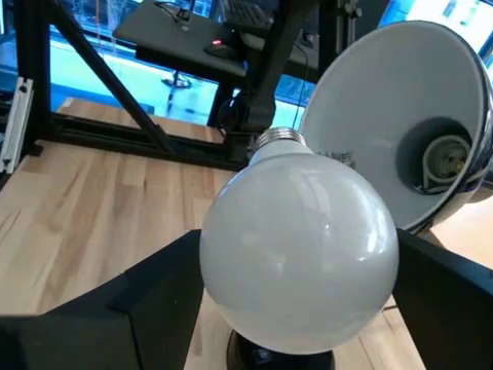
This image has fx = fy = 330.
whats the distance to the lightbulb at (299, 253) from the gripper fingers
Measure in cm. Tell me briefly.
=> 3.0 centimetres from the fingertips.
